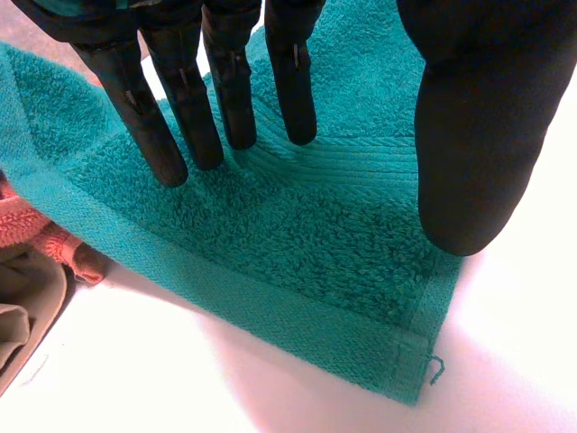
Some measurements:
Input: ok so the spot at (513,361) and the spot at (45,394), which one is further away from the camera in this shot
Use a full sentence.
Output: In terms of distance to the camera, between the spot at (513,361) and the spot at (45,394) the larger belongs to the spot at (45,394).
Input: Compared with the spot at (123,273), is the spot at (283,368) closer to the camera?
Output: yes
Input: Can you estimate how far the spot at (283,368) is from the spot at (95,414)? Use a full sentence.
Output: The spot at (95,414) and the spot at (283,368) sit about 8.1 cm from each other.
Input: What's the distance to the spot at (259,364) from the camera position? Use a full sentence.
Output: The distance between the lens and the spot at (259,364) is 15.1 cm.
